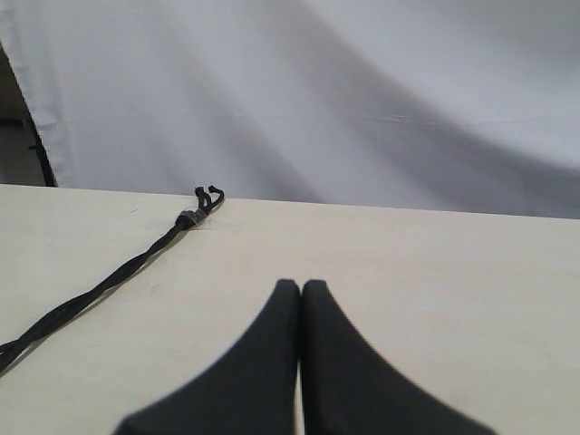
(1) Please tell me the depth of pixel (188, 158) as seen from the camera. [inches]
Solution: Around 47.6 inches
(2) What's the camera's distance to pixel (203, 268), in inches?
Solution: Around 22.8 inches
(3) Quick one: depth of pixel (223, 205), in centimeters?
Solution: Around 77.6 centimeters
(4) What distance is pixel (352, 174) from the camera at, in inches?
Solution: Around 42.7 inches
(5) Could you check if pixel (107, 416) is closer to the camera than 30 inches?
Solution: Yes
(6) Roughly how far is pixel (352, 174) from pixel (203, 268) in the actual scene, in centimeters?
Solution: Around 58.9 centimeters
